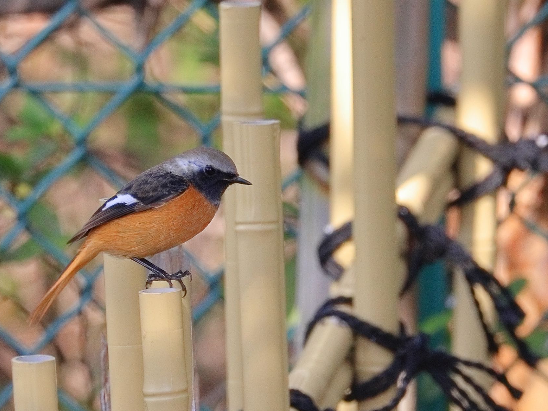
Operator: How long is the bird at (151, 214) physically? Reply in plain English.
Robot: At full length, the bird at (151, 214) measures close to 14.0 cm.
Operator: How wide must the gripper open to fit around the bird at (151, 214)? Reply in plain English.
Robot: The span of the bird at (151, 214) from edge to edge is 6.0 cm.
